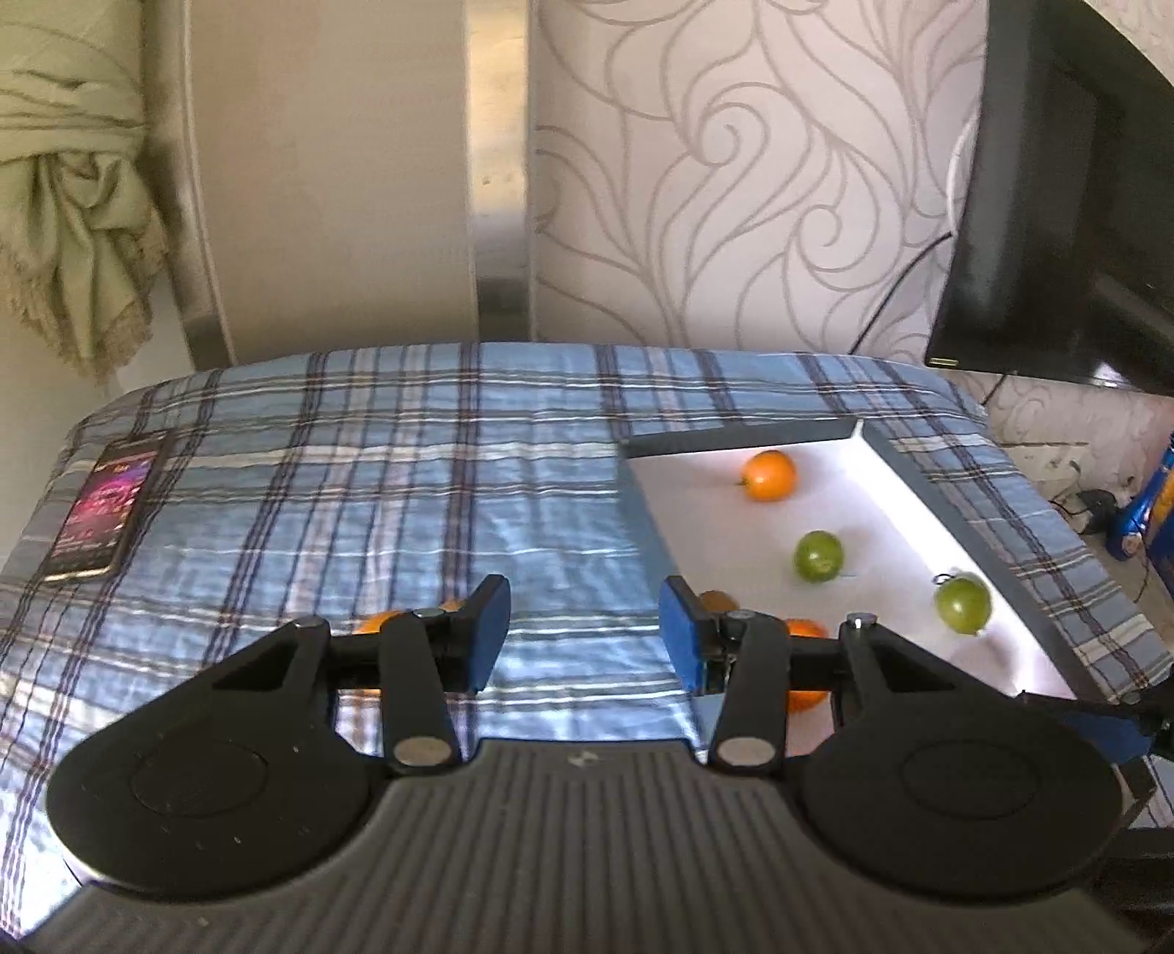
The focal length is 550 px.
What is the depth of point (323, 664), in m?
0.081
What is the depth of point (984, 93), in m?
0.348
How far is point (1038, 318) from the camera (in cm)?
50.9
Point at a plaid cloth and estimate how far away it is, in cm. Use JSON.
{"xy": [344, 485], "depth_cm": 32.5}
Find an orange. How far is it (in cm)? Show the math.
Pixel: (768, 475)
Edges: (768, 450), (768, 501)
Size in pixels = 501 - 450 = 51 px
Actual size ~ 3.0 cm
Distance = focal length * actual size / size in pixels = 550 * 3.0 / 51 = 32.4 cm
